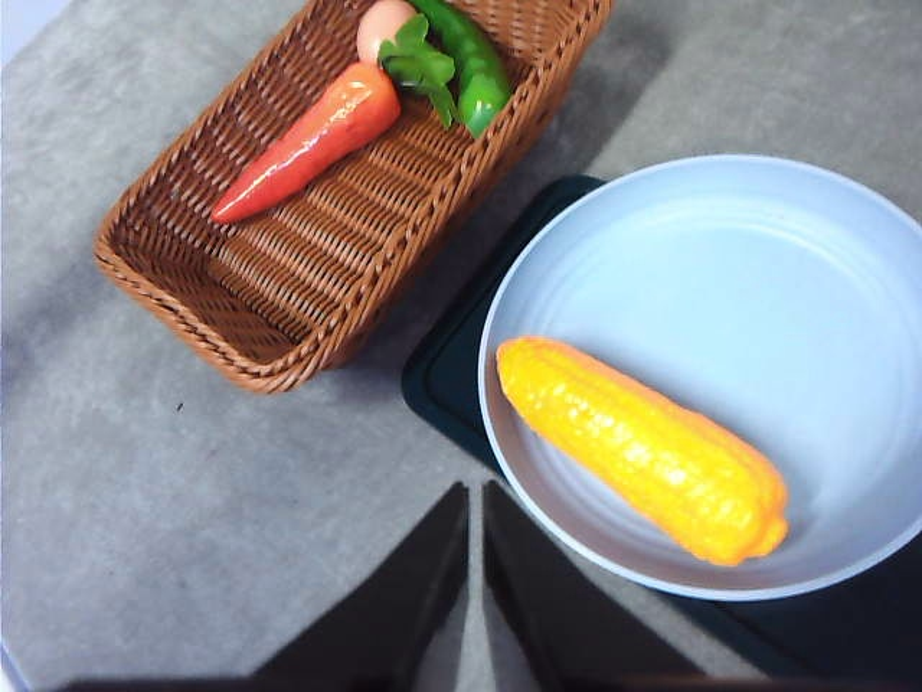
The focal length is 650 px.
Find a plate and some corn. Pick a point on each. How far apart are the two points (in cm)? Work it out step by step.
Plate: pixel (746, 284), depth ~ 30.5 cm
Corn: pixel (680, 469), depth ~ 23.7 cm
Gap in the image plane ~ 9.0 cm
Depth gap = 30.5 - 23.7 = 6.8 cm
Straight-line distance = sqrt(gap in the image plane**2 + depth gap**2) = sqrt(9.0**2 + 6.8**2) = 11.3 cm
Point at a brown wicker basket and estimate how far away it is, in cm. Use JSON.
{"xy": [277, 294], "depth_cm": 38.6}
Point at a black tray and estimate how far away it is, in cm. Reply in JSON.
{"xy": [856, 630], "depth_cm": 23.8}
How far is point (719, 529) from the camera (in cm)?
23.0
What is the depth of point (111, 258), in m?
0.36
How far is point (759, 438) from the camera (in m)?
0.27
